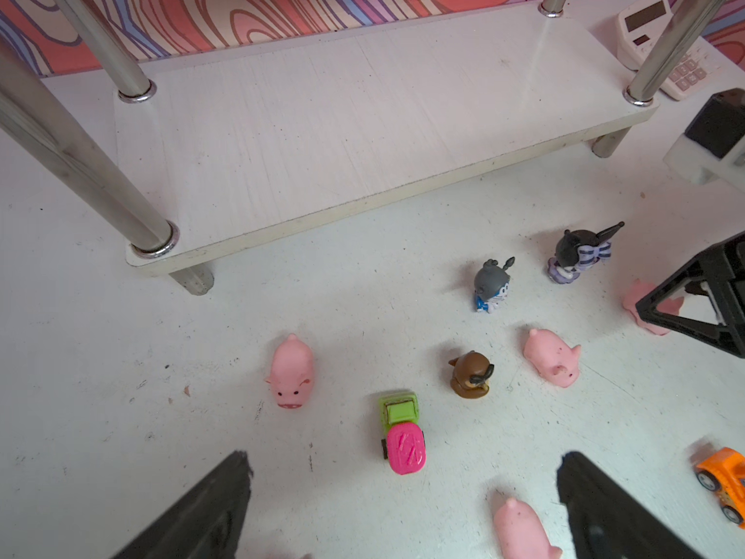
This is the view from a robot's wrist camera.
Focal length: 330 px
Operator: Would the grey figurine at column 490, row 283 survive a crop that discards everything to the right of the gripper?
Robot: No.
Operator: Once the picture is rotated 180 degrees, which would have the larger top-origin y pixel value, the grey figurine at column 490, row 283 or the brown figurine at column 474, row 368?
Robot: The grey figurine.
